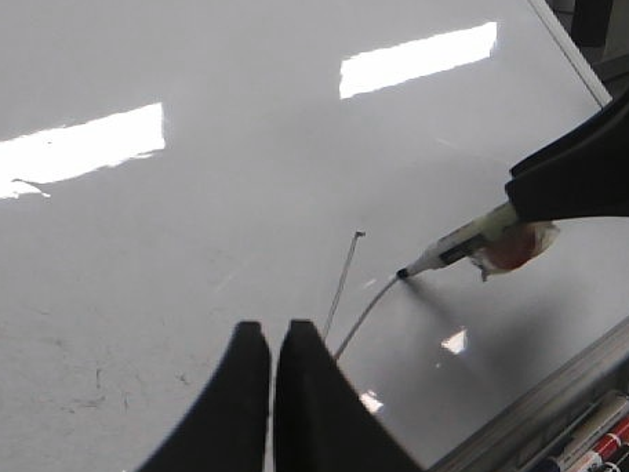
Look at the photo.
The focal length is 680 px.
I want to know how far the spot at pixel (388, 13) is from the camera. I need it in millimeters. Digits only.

489

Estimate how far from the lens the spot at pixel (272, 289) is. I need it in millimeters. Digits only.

346

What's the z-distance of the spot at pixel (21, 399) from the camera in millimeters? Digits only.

267

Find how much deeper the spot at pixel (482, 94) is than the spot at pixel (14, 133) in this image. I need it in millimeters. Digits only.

203

